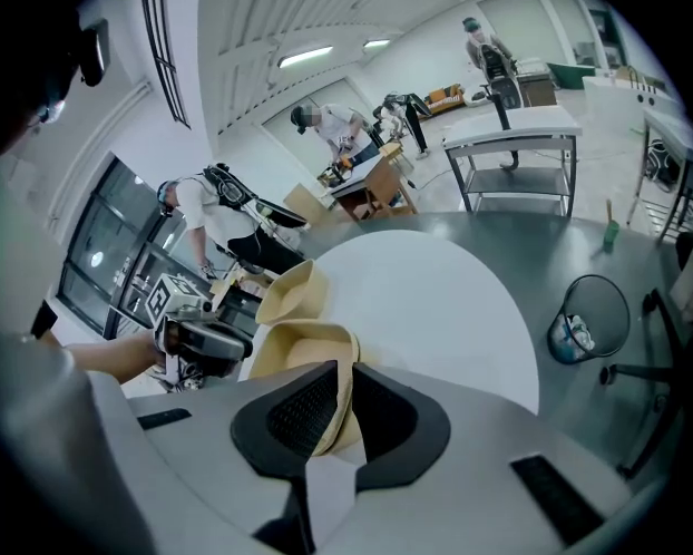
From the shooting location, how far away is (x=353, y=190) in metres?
1.490

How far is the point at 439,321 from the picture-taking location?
0.145 m

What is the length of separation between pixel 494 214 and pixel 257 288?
299.8cm

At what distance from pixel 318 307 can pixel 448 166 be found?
8.739 feet

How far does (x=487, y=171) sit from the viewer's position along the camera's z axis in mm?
839

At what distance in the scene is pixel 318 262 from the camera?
38.2 cm

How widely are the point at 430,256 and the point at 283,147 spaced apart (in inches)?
169.90

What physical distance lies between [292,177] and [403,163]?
234.4cm

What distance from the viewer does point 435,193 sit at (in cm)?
174.3

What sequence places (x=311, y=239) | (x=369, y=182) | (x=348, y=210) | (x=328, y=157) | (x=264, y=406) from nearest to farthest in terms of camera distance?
(x=264, y=406)
(x=369, y=182)
(x=348, y=210)
(x=311, y=239)
(x=328, y=157)

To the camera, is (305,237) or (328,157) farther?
(328,157)

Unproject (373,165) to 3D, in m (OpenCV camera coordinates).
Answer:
(0.241, -0.994, 1.331)

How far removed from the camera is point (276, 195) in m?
3.223

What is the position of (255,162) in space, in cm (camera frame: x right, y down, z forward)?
(-185.1, -237.8, 283.0)

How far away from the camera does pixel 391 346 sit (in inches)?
6.41

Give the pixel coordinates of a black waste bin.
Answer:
[589,322]

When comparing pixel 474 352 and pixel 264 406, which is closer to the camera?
pixel 264 406

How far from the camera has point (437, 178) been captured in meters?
1.875
